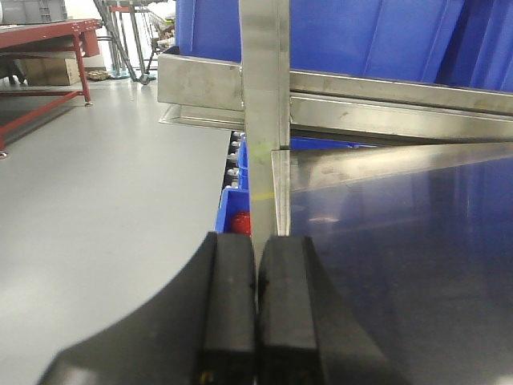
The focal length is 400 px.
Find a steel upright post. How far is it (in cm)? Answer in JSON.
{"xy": [264, 120], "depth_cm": 55.0}
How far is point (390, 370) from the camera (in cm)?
6.8
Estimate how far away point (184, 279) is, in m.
0.092
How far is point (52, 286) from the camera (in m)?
1.302
